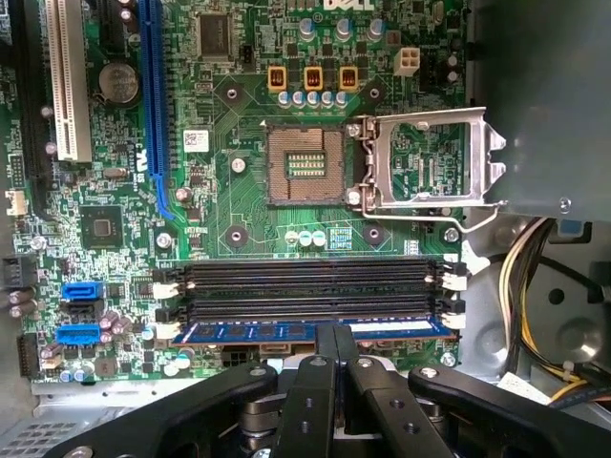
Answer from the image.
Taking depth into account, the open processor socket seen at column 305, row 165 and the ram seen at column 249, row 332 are 0.091 m apart.
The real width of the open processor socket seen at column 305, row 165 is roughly 0.039 m.
